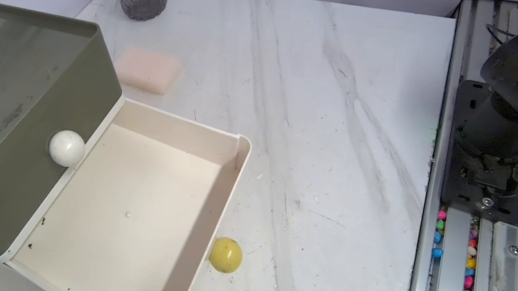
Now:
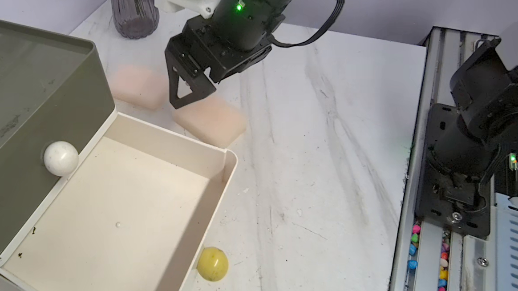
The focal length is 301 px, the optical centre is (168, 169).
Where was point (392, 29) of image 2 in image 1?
[417, 1]
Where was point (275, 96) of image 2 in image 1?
[290, 77]
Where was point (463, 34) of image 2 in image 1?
[497, 2]
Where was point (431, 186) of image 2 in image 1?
[459, 169]
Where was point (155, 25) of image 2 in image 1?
[164, 4]
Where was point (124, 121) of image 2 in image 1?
[132, 107]
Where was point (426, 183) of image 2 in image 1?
[454, 166]
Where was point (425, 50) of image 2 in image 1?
[454, 21]
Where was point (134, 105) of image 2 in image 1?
[142, 90]
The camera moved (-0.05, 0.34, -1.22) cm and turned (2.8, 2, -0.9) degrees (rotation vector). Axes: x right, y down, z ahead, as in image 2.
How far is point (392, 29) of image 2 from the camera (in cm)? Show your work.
In image 1: (417, 1)
Lens distortion: small, but non-square pixels can throw off triangulation
Depth by eye ≈ 59.9 cm
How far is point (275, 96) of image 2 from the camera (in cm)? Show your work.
In image 1: (290, 77)
Lens distortion: small
Without the rotation = (290, 77) rotated by (-2.8, -2, 0.9) degrees = (278, 96)
Disparity in x = 278 - 275 = 3 px, too small to triangulate
Depth by eye ≈ 52.1 cm
